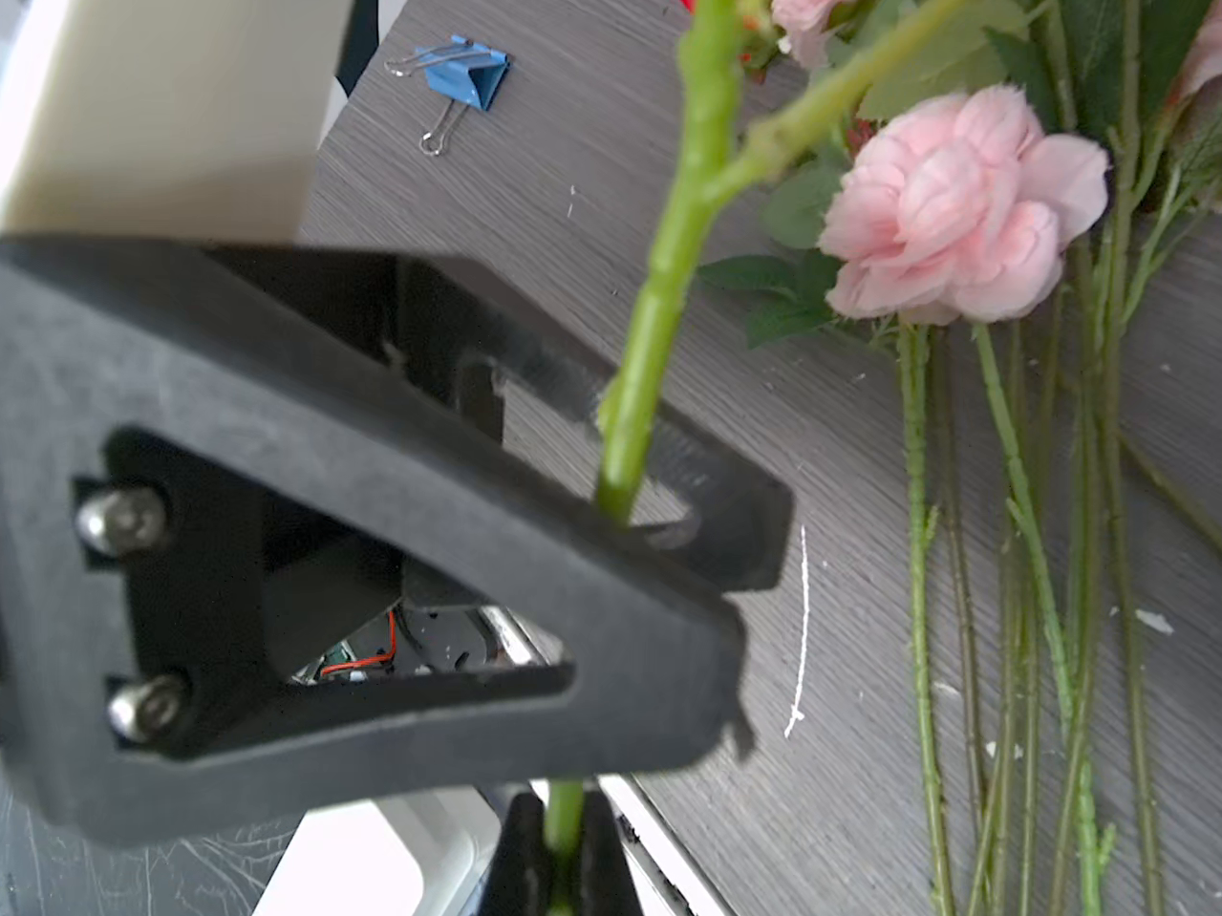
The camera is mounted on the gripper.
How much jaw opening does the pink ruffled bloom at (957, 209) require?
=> about 6.8 cm
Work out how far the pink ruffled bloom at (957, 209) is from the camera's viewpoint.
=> about 18.7 cm
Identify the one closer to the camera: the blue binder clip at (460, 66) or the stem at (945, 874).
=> the stem
